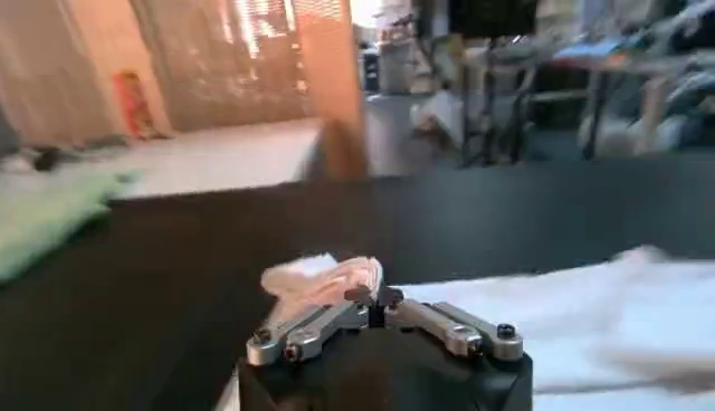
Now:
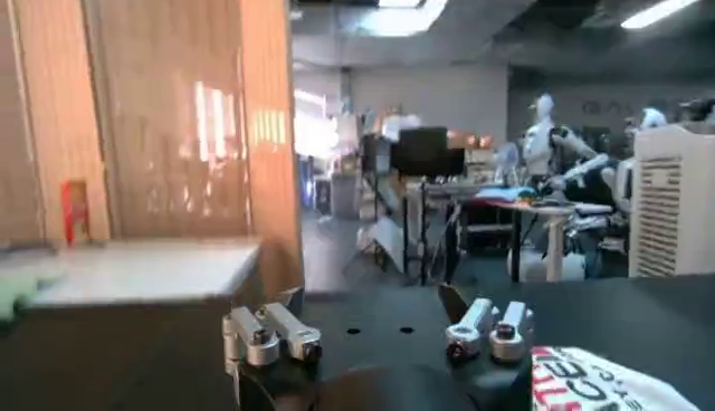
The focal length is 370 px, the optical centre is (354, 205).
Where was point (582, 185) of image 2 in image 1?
[699, 31]
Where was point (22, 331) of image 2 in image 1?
[119, 225]
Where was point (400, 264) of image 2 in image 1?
[460, 141]
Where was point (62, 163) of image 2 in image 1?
[109, 55]
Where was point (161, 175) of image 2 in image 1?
[208, 62]
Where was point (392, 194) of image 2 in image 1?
[450, 64]
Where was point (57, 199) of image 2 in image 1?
[114, 92]
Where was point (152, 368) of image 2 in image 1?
[244, 260]
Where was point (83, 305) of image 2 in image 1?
[164, 199]
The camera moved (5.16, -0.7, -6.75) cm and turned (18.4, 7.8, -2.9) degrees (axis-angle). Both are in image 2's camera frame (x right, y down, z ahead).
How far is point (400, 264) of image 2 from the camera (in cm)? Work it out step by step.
Same point in image 1: (460, 141)
Lens distortion: small
With the camera's turn undone = (460, 141) rotated by (-18.4, -7.8, 2.9) degrees = (407, 265)
Disparity in x = 407 − 400 = 7 px, too small to triangulate
Estimated depth ≈ 349.2 cm
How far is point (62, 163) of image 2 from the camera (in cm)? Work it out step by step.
Same point in image 1: (109, 55)
Lens distortion: small
With the camera's turn undone = (109, 55) rotated by (-18.4, -7.8, 2.9) degrees = (59, 160)
Disparity in x = 59 − 62 = -3 px, too small to triangulate
Estimated depth ≈ 136.0 cm
